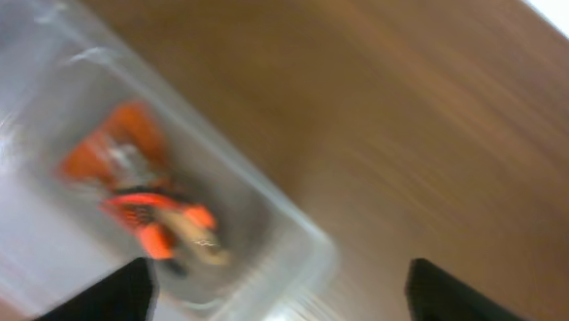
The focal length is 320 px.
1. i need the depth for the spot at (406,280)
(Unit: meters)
Close to 0.355 m.
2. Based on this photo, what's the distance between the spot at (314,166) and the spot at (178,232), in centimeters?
Estimated: 15.6 cm.
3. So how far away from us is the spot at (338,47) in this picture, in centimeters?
Roughly 33.1 cm from the viewpoint.
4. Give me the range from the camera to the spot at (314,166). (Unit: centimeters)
The camera is 33.7 cm from the spot at (314,166).
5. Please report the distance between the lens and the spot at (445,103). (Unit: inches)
13.6 in or so.
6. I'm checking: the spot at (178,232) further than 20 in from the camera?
No
